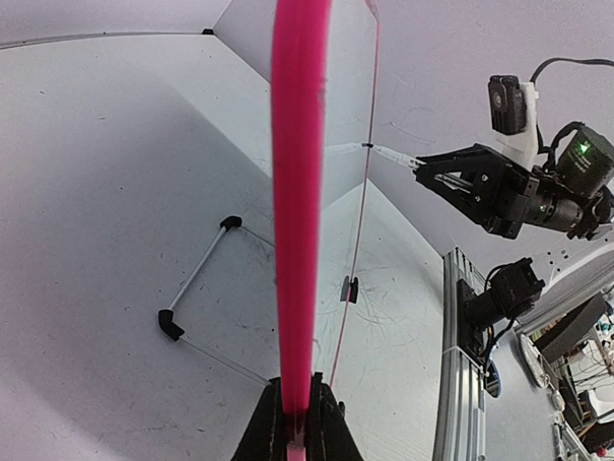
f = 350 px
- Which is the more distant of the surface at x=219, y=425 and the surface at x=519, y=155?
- Checking the surface at x=219, y=425 against the surface at x=519, y=155, the farther from the camera turns out to be the surface at x=519, y=155.
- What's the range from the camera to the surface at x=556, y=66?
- The surface at x=556, y=66 lies at roughly 19.3 inches from the camera.
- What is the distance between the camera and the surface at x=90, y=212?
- From where the picture was taken, the surface at x=90, y=212 is about 9.8 inches away.
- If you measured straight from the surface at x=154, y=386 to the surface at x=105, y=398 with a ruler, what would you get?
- The surface at x=105, y=398 lies at a distance from the surface at x=154, y=386 of about 1.5 inches.
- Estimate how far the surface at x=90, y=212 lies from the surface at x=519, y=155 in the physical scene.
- distance from the surface at x=519, y=155 to the surface at x=90, y=212 is roughly 15.3 inches
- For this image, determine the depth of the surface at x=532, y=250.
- The z-distance from the camera to the surface at x=532, y=250 is 26.2 inches.
